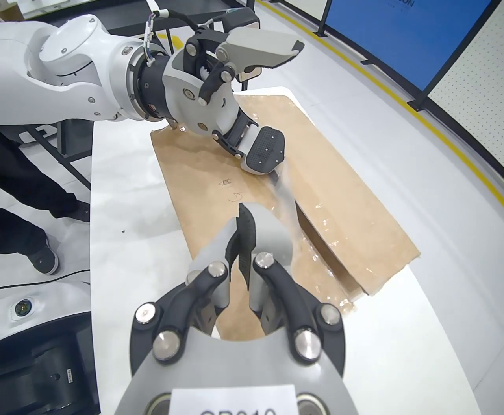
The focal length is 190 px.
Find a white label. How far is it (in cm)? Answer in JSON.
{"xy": [236, 401], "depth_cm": 4.9}
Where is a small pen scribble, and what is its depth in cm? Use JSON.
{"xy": [228, 182], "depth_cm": 23.1}
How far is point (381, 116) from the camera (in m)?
1.55
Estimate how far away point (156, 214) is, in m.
0.39
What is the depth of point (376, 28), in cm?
167.8
